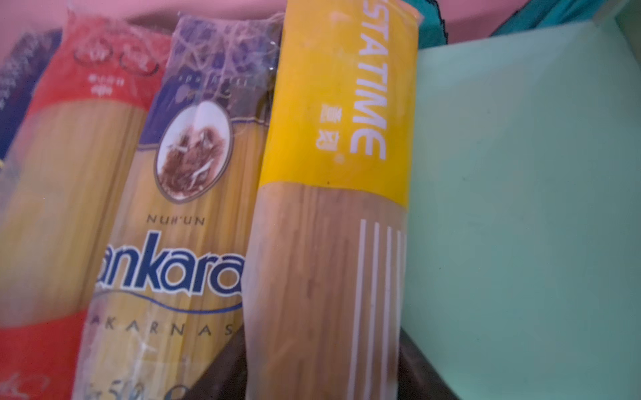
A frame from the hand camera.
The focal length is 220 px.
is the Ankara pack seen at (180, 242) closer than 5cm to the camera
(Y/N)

N

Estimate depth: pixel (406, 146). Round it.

roughly 10cm

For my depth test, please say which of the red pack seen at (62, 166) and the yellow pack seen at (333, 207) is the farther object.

the red pack

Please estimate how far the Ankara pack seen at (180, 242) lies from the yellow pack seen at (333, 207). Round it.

roughly 7cm

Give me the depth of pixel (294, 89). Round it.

roughly 9cm

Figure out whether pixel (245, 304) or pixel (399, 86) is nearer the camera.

pixel (245, 304)

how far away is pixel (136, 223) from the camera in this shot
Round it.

roughly 10cm

